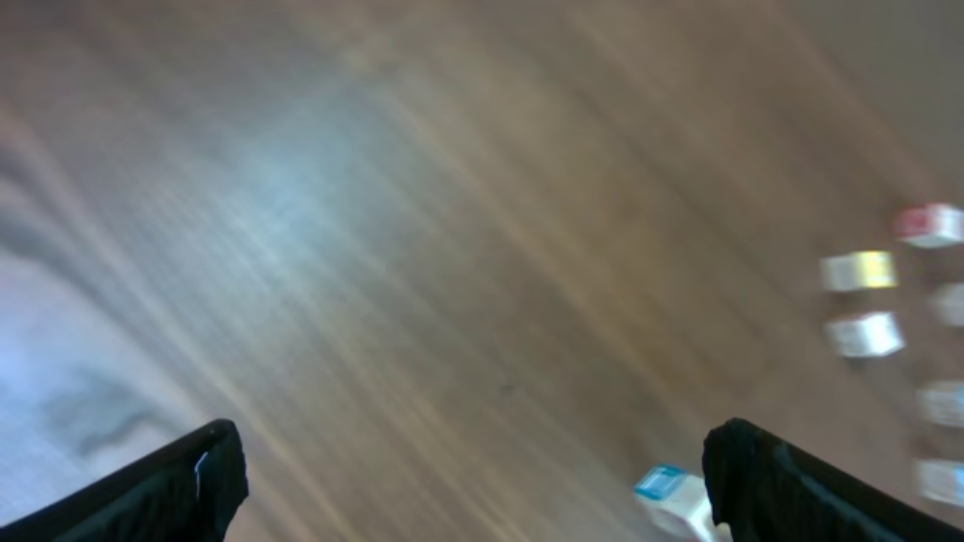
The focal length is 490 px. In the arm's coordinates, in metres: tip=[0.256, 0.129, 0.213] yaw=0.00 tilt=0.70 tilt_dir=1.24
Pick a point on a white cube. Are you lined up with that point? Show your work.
White cube: at (865, 333)
Where the gripper would land if lowered straight down: (384, 394)
Error right in the image ≈ 0.376 m
Error up in the image ≈ 0.049 m
Image right, in the arm's axes = (cos(yaw), sin(yaw)) = (cos(0.00), sin(0.00)) = (1.000, 0.000)
Image up, in the arm's axes = (-sin(yaw), cos(yaw)) = (0.000, 1.000)
Move = error right * image right + error up * image up = 0.376 * (1.000, 0.000) + 0.049 * (0.000, 1.000) = (0.376, 0.049) m
Goal = tip + move = (0.256, 0.129) + (0.376, 0.049) = (0.632, 0.178) m
Distance to move = sqrt(0.376^2 + 0.049^2) = 0.379 m
Lined up (within 0.02 m)? 0.379 >= 0.02, so no
